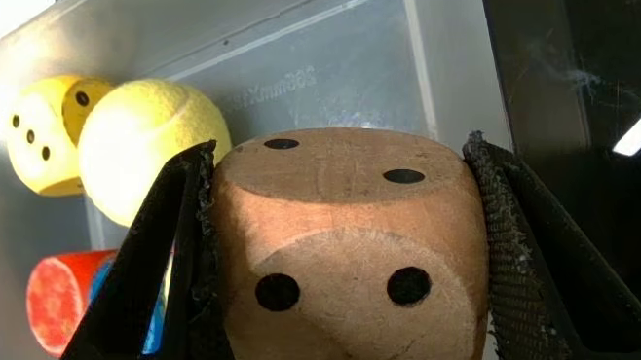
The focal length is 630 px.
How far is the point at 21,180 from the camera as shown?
0.317 m

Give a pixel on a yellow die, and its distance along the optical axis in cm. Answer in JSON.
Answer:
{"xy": [41, 142], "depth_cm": 28.6}

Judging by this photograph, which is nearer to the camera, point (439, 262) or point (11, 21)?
point (439, 262)

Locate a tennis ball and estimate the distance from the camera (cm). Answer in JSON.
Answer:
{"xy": [143, 142], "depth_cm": 23.7}

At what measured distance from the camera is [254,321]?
0.089 m

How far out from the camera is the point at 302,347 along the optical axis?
0.298 ft

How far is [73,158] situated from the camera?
27.9 cm

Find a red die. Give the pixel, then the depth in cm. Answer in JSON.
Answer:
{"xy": [59, 309], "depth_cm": 27.9}

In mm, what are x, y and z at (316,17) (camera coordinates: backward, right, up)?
(-259, -2, 67)

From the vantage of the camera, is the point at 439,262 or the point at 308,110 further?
the point at 308,110

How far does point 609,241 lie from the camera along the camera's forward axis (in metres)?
0.202

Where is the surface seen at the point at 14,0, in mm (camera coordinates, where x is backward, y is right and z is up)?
(-331, -167, 98)

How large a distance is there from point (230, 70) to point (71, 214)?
0.126 metres

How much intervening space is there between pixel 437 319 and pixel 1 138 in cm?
28.9

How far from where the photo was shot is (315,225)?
86 millimetres

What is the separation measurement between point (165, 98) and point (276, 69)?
5.2 cm

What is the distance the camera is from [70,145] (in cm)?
27.8

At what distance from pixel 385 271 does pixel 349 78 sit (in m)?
0.174

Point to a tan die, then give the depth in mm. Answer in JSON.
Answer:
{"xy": [348, 290], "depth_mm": 88}

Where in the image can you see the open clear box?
(436, 25)

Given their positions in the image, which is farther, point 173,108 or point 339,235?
point 173,108

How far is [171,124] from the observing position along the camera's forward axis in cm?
24.0
